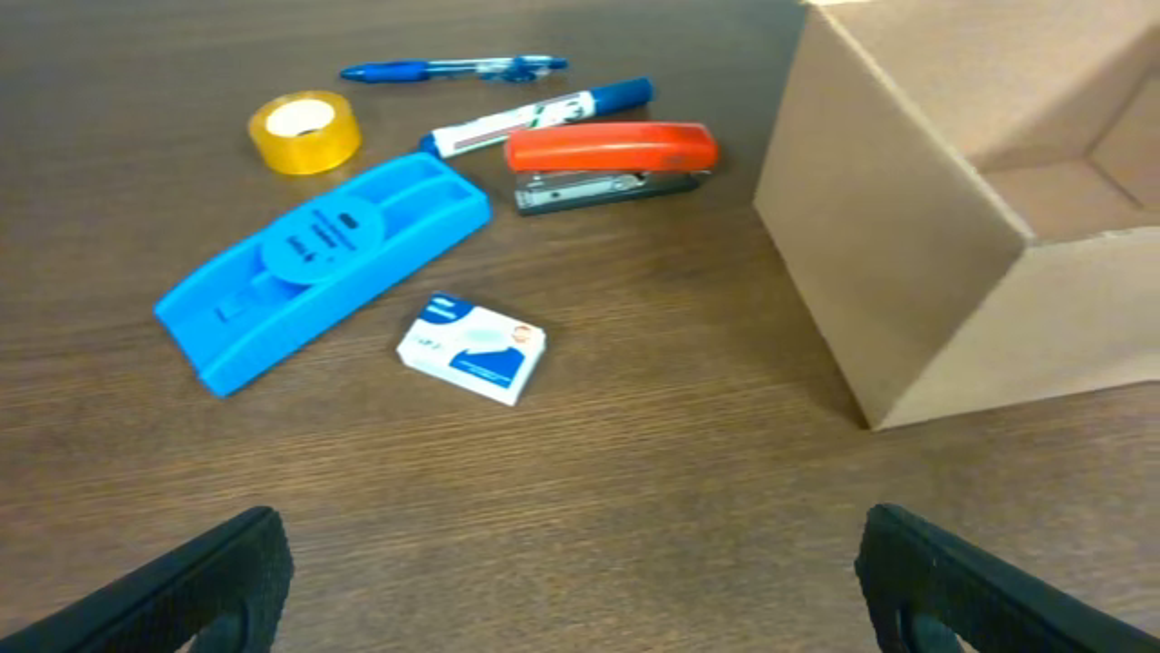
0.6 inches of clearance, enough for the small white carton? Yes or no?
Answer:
No
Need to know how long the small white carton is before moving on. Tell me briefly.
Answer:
That's around 2.1 inches.
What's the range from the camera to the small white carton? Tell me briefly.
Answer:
Approximately 9.1 inches.
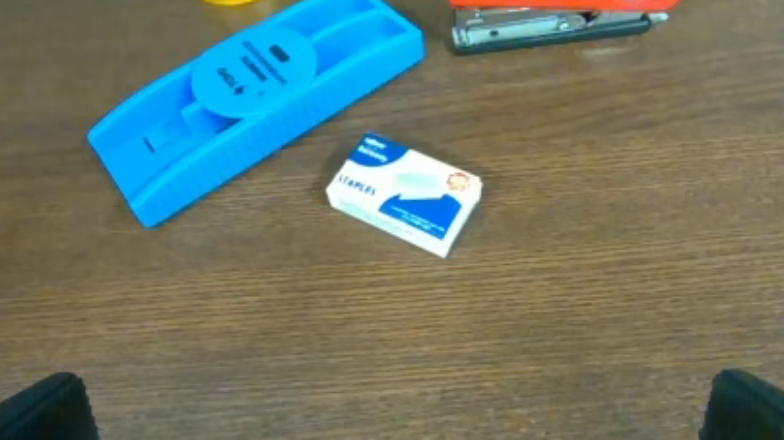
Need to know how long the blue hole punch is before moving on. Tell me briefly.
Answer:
That's around 5.5 inches.
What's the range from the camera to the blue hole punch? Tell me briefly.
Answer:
Approximately 10.2 inches.
